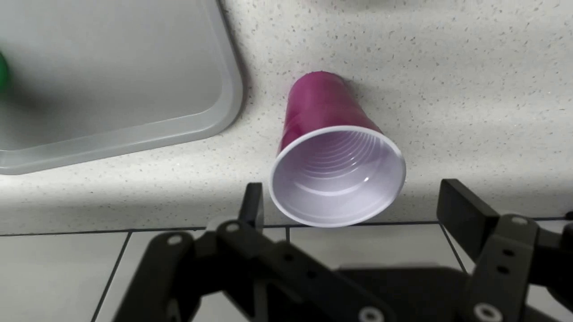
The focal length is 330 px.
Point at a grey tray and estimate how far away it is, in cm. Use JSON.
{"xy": [126, 87], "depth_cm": 29.5}
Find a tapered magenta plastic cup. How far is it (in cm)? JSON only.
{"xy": [339, 167], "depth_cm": 27.3}
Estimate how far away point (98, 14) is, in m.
0.256
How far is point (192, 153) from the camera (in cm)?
34.9
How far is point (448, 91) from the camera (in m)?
0.313
